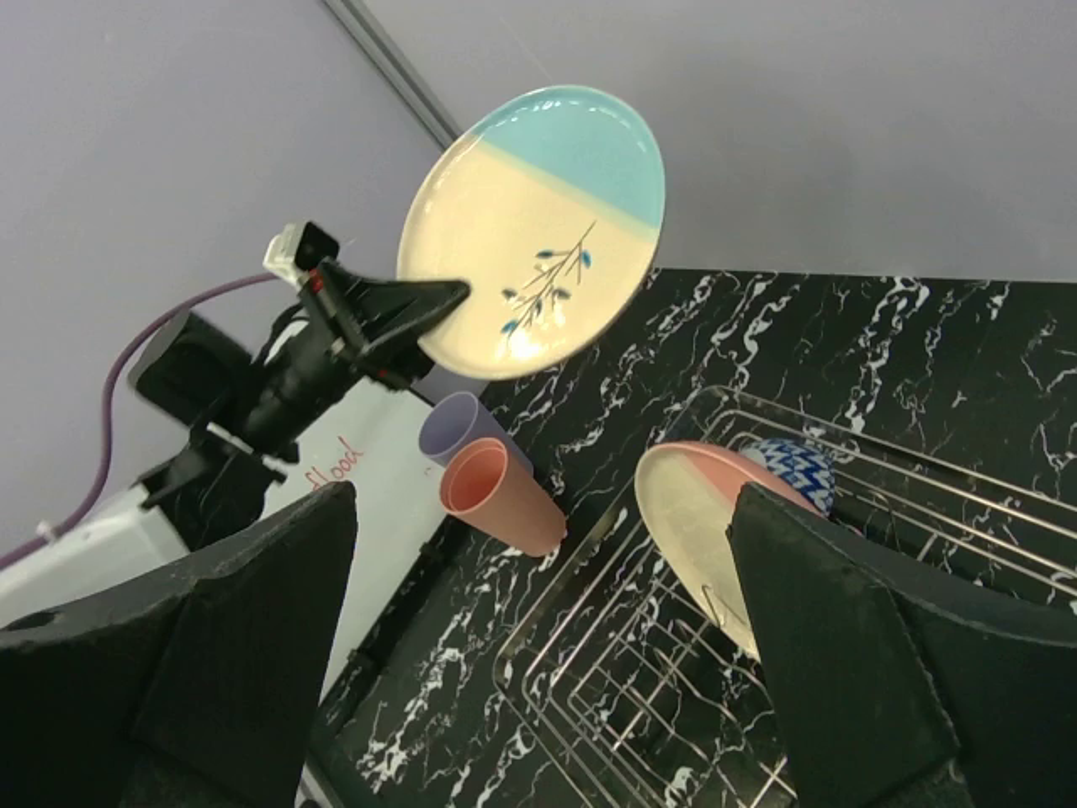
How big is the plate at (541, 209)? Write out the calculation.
True span ≈ 20.4 cm
Opposite edges: (421, 344), (643, 122)
Span in the image = √((643 - 421)² + (344 - 122)²) = 314 px
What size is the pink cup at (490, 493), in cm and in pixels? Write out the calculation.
True span ≈ 14.1 cm
Opposite edges: (454, 457), (548, 551)
Span in the image = √((548 - 454)² + (551 - 457)²) = 133 px
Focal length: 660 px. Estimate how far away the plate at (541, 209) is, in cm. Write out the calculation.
Depth = focal length · true span / span in the image = 660 · 20.4 / 314 = 42.9 cm
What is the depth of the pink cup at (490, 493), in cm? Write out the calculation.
Depth = focal length · true span / span in the image = 660 · 14.1 / 133 = 70.0 cm
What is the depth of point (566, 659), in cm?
62.1
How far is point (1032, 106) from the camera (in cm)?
45.2
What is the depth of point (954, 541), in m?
0.479
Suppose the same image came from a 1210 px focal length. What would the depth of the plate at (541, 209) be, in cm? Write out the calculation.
Depth = focal length · true span / span in the image = 1210 · 20.4 / 314 = 78.6 cm
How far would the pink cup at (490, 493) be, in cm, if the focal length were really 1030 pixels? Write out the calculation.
Depth = focal length · true span / span in the image = 1030 · 14.1 / 133 = 109.2 cm
